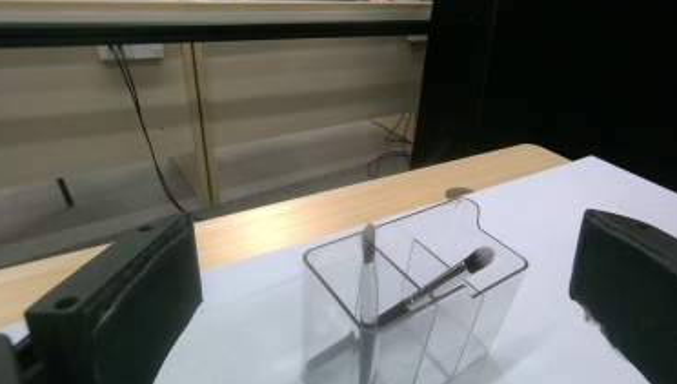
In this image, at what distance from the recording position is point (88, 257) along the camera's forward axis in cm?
36.6

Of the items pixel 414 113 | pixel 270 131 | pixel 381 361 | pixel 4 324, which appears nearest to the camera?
pixel 381 361

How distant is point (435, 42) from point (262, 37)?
60.9 cm

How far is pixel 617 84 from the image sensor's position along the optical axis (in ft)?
3.315

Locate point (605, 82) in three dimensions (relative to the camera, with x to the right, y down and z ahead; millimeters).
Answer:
(712, -292, 1038)

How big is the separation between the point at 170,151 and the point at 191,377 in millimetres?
1246

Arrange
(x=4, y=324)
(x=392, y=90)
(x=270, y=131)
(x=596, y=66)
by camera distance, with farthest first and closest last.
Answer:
(x=392, y=90), (x=270, y=131), (x=596, y=66), (x=4, y=324)

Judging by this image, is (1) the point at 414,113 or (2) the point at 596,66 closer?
(2) the point at 596,66

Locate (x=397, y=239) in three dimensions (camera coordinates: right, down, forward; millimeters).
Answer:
(37, 29, 243)

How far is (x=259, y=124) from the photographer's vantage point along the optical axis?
1.523m

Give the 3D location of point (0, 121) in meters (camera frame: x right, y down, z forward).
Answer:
(-0.896, -0.188, 1.063)

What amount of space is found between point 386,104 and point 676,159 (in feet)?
3.730

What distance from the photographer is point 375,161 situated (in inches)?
79.80

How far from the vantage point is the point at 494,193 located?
1.559ft

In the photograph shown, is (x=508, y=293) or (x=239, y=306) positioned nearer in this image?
(x=508, y=293)

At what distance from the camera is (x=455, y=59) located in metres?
1.349

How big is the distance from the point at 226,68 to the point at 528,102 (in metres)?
1.012

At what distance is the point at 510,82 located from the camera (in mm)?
1330

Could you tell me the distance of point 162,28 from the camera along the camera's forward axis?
842 millimetres

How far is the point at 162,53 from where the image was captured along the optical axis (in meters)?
1.206

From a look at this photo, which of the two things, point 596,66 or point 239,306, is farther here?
point 596,66

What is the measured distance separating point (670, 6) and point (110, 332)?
3.980 ft

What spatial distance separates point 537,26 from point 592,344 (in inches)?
45.97
